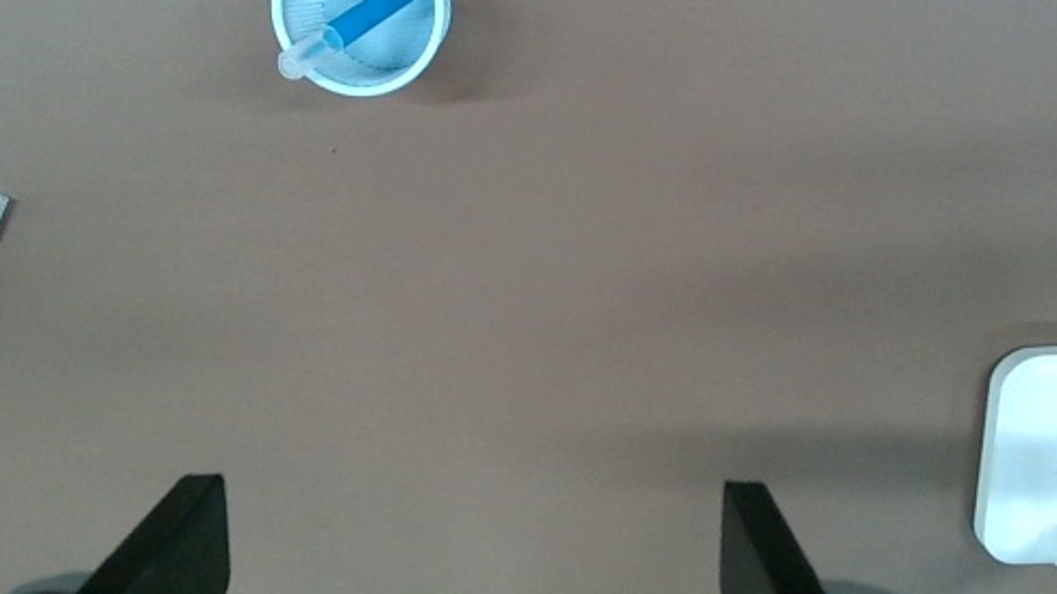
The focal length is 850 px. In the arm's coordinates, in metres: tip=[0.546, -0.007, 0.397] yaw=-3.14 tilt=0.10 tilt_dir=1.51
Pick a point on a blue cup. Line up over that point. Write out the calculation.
Blue cup: pixel (362, 9)
Spot straight below the gripper: (519, 154)
Gap right in the image ≈ -0.085 m
Gap up in the image ≈ 0.094 m
Image right, in the arm's axes = (cos(yaw), sin(yaw)) = (cos(-3.14), sin(-3.14)) = (-1.000, -0.002)
Image up, in the arm's axes = (-sin(yaw), cos(yaw)) = (0.002, -1.000)
Move = gap right × image right + gap up × image up = -0.085 × (-1.000, -0.002) + 0.094 × (0.002, -1.000) = (0.085, -0.094) m
Goal = tip + move = (0.546, -0.007) + (0.085, -0.094) = (0.631, -0.101) m
Length of the move = √(0.085² + (-0.094)²) = 0.127 m
Lined up before the move (within 0.02 m)? 0.127 ≥ 0.02, so no
